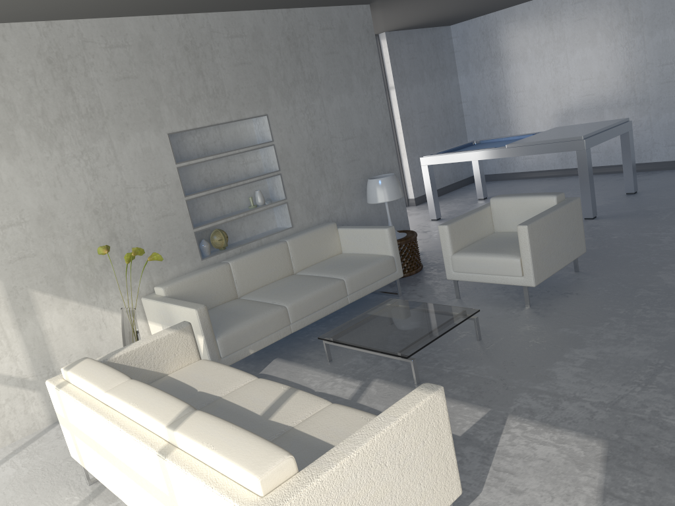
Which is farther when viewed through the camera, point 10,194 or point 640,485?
point 10,194

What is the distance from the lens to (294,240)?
4.84 metres

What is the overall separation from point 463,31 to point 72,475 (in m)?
8.18

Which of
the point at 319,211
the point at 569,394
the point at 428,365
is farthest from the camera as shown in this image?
the point at 319,211

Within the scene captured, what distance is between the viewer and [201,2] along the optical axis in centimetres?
411

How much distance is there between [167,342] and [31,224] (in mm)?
1288

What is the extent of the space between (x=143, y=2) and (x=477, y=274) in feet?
9.68

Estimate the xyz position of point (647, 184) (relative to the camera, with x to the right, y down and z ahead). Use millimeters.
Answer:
(3690, -812, 6954)

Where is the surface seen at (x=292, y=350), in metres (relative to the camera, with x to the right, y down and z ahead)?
(-0.33, 0.70, 4.22)

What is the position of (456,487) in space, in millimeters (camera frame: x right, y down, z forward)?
(427, 843, 2098)

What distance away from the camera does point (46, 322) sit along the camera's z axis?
12.4 feet

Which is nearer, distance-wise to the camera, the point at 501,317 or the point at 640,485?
the point at 640,485

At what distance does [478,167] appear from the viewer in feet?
26.3

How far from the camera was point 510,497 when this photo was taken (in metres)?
2.28

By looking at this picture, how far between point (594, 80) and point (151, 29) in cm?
605

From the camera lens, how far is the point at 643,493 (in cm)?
216

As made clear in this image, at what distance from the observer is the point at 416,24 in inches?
315

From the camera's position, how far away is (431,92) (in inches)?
349

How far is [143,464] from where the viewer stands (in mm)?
2123

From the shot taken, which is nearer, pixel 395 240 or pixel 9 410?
pixel 9 410

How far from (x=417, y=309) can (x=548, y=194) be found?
1.40 metres

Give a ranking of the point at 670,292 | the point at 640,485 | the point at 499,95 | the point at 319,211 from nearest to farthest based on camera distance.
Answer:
the point at 640,485 < the point at 670,292 < the point at 319,211 < the point at 499,95

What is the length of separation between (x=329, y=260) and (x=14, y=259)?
2.36 m
